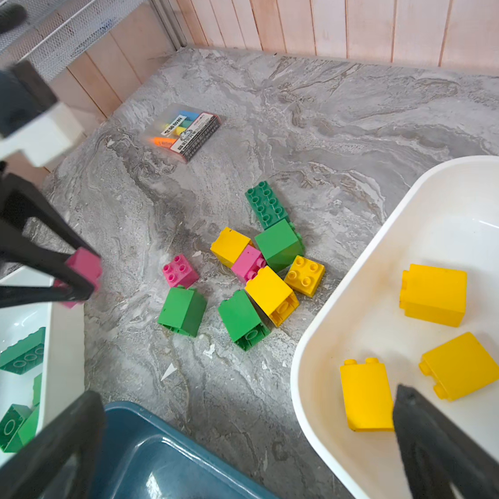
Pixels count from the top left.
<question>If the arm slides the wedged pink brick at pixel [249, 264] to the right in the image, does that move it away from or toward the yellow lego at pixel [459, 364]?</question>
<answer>Toward</answer>
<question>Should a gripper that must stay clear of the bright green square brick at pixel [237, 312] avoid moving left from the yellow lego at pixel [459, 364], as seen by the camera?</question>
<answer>Yes</answer>
